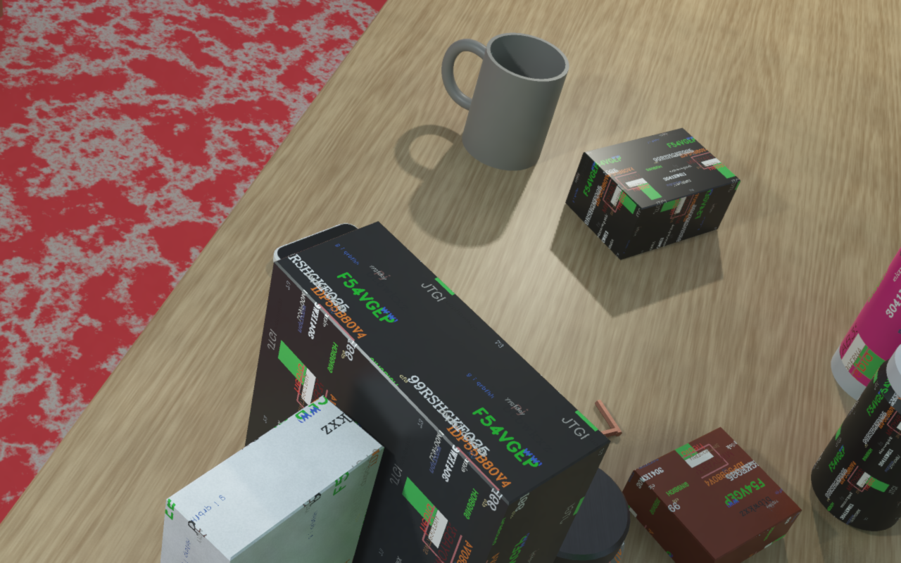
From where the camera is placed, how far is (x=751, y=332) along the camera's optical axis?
889 millimetres

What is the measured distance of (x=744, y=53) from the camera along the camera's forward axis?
1200 millimetres

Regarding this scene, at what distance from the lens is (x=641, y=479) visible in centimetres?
72.2

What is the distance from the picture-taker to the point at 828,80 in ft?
3.92

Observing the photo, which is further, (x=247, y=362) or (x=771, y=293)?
(x=771, y=293)

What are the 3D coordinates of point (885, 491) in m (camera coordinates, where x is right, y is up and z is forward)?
(0.266, -0.128, 0.736)

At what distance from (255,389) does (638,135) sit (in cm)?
55.4

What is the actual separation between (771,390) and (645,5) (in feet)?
1.72

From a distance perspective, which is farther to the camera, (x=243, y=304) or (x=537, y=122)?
(x=537, y=122)

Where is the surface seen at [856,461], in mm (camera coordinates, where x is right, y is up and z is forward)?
(248, -110, 738)

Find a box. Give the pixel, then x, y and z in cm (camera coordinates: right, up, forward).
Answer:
(427, 405), at (-0.9, -5.1, 49.4)

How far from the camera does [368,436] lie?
51.4 cm

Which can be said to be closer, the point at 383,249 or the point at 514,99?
the point at 383,249

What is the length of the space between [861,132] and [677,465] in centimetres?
53.3

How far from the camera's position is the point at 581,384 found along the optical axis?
811 mm

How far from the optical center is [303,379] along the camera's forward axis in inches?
21.79

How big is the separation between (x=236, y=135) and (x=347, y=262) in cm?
160.7

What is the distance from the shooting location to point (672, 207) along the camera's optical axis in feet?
2.97
